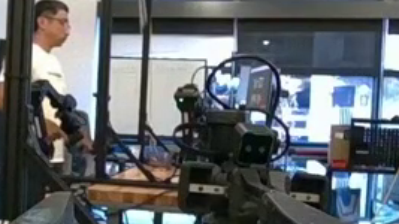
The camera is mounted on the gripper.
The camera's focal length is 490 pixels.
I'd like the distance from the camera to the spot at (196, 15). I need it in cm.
Approximately 434.2 centimeters
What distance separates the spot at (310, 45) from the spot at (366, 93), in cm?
Approximately 62.3 centimeters
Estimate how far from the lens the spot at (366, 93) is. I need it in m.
Approximately 4.331 meters
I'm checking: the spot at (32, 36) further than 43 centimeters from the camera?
Yep
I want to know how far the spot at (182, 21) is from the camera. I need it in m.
Approximately 4.388 meters
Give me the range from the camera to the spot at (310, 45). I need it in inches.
Approximately 170.9 inches
